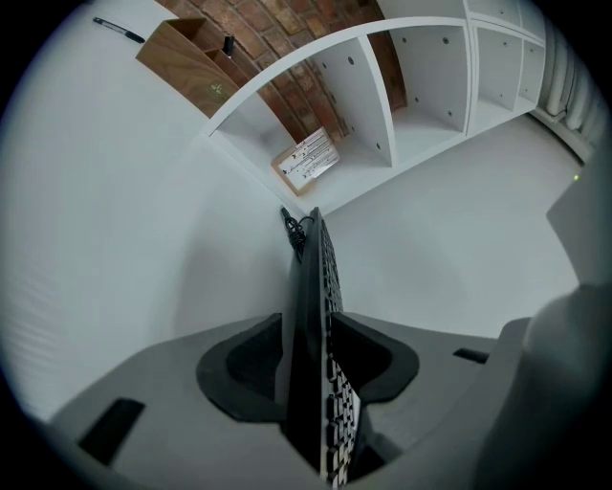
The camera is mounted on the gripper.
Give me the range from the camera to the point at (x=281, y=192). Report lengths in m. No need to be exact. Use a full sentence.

From the viewpoint of this photo, the point at (x=281, y=192) is 0.28 metres away.

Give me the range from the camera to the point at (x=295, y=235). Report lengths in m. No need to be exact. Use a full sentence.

From the viewpoint of this photo, the point at (x=295, y=235) is 0.22 metres away.

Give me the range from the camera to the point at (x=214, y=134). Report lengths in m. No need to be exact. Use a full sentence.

From the viewpoint of this photo, the point at (x=214, y=134) is 0.15 metres away.

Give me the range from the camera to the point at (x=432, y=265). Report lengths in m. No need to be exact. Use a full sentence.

From the viewpoint of this photo, the point at (x=432, y=265) is 0.43 metres away.

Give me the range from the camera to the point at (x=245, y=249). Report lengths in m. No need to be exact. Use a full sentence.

From the viewpoint of this photo, the point at (x=245, y=249) is 0.14 metres away.

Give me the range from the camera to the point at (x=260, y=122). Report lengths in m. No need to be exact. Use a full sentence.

From the viewpoint of this photo, the point at (x=260, y=122) is 0.31 metres away.

